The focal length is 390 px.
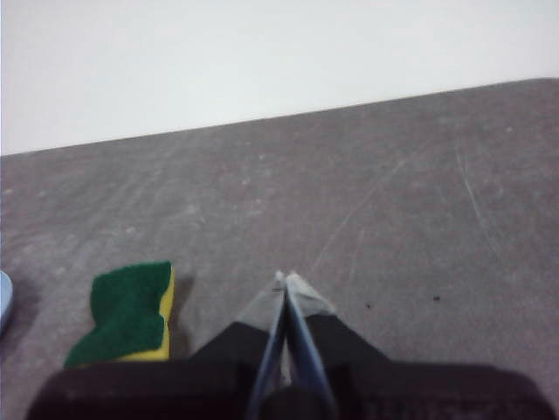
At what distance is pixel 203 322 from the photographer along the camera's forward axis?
0.326 m

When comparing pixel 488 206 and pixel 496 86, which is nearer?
pixel 488 206

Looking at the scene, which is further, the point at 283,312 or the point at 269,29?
the point at 269,29

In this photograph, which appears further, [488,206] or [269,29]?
[269,29]

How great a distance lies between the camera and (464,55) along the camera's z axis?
727 millimetres

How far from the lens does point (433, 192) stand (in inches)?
17.50

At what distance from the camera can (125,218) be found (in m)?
0.506

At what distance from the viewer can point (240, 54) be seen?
2.418ft

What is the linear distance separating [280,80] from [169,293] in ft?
1.755

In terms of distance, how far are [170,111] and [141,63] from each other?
0.101m

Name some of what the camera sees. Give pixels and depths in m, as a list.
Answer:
- yellow-and-green sponge cloth (128, 314): 0.300 m

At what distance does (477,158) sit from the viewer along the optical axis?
49.5 centimetres

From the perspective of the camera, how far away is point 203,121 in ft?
2.630

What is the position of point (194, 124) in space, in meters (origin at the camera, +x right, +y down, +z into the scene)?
(-0.188, -0.172, 0.805)

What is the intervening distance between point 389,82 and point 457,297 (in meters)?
0.549

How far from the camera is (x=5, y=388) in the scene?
0.971ft

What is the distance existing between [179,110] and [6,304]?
0.523m

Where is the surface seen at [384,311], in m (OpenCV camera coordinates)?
(0.076, 0.080, 0.306)
